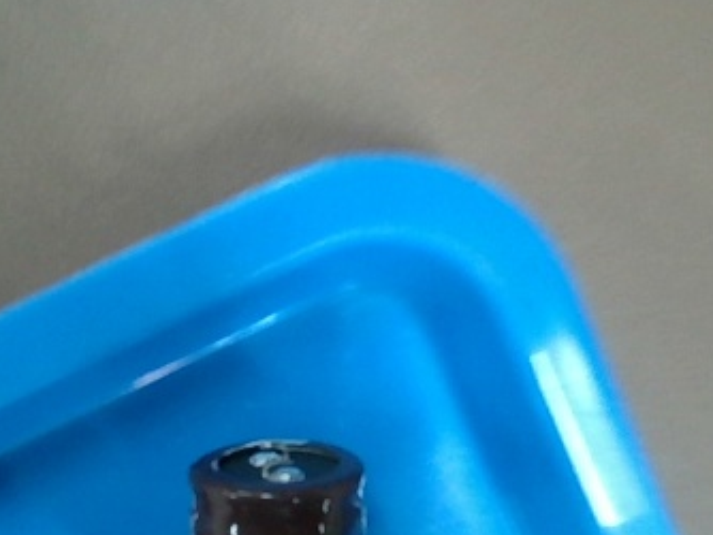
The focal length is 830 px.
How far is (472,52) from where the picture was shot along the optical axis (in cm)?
16.9

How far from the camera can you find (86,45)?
164 millimetres

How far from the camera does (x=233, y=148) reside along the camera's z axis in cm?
16.6

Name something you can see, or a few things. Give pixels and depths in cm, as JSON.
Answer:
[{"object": "tray floor", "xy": [442, 469], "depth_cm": 16.8}]

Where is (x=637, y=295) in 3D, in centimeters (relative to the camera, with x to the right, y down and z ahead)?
(5.8, 0.6, 17.3)

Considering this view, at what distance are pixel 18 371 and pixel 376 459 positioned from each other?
72 millimetres

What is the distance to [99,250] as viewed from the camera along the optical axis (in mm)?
165

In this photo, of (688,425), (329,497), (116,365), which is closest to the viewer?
(329,497)

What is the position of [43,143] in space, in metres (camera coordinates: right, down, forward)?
(-0.061, -0.024, 0.164)

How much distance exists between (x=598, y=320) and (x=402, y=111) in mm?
59

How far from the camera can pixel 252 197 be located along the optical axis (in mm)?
135

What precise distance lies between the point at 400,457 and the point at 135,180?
77 millimetres

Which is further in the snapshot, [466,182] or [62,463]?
[62,463]

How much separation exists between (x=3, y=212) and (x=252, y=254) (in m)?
0.061

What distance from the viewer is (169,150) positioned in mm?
165

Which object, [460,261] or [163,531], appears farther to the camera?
[163,531]

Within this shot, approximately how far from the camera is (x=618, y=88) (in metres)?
0.171

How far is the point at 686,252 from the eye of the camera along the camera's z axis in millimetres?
173
